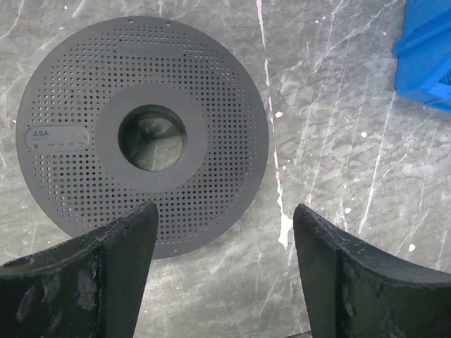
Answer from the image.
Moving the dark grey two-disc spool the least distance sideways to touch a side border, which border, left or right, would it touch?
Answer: left
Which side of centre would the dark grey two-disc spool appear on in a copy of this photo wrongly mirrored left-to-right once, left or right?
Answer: right
